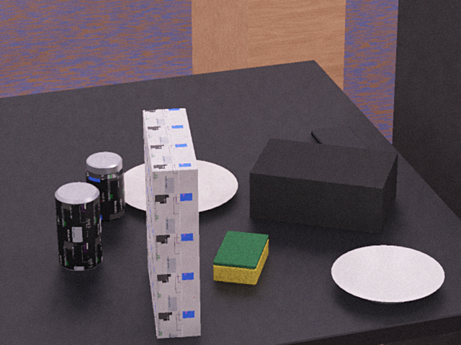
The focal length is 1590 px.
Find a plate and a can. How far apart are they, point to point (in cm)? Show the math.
Plate: pixel (387, 274), depth ≈ 237.1 cm
Can: pixel (78, 226), depth ≈ 235.1 cm
Gap across the image ≈ 46.5 cm
Depth gap = 237.1 - 235.1 = 2.0 cm
Straight-line distance = √(gap across the image² + depth gap²) = √(46.5² + 2.0²) = 46.5 cm
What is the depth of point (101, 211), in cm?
251.8
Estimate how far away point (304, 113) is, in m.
2.90
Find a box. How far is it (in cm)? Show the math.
Position in the image: (172, 223)
Edges: (169, 109), (176, 336)
Size in pixels = √((176 - 169)² + (336 - 109)²) = 227 px
True size ≈ 32.5 cm
Depth = focal length · true size / size in pixels = 1590 · 32.5 / 227 = 227.6 cm
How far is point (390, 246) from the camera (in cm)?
240.9
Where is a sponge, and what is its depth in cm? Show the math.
Position in the image: (240, 257)
Edges: (216, 255), (265, 260)
Size in pixels = √((265 - 216)² + (260 - 255)²) = 49 px
True size ≈ 7.7 cm
Depth = focal length · true size / size in pixels = 1590 · 7.7 / 49 = 249.9 cm
